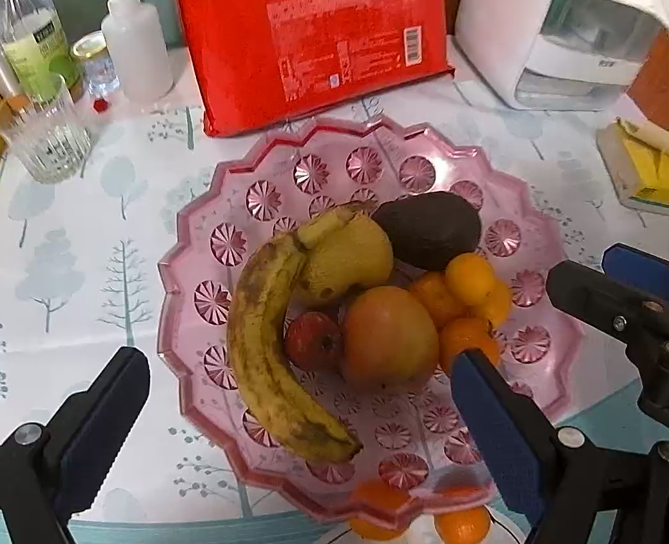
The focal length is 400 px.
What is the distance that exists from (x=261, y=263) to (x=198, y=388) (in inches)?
3.08

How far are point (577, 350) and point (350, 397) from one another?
15.5 cm

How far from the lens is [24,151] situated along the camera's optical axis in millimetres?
270

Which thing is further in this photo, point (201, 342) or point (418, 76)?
point (418, 76)

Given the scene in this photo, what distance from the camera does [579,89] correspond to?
16.24 inches

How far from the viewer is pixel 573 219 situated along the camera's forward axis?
0.357m

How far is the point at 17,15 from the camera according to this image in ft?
0.802

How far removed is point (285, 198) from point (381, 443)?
0.183 metres

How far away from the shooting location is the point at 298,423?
190 mm

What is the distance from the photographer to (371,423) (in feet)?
0.795

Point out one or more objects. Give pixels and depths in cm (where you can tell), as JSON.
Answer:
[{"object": "small red fruit", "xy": [314, 342], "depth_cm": 21.4}, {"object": "glass", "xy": [47, 136]}, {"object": "dark avocado", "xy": [430, 230], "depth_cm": 26.1}, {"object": "spotted banana", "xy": [263, 349], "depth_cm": 20.7}, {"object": "yellow tissue pack", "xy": [649, 175]}, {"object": "big orange-red fruit", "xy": [388, 336], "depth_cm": 21.8}]

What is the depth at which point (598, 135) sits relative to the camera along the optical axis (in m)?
0.417

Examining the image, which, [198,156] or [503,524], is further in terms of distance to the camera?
[198,156]

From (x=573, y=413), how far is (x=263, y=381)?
0.834 ft

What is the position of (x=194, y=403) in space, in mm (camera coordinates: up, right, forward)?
(-69, -71, 188)

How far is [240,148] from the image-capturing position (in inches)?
13.93

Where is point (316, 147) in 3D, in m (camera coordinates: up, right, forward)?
(0.093, -0.013, 0.287)

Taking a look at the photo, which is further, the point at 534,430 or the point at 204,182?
the point at 204,182
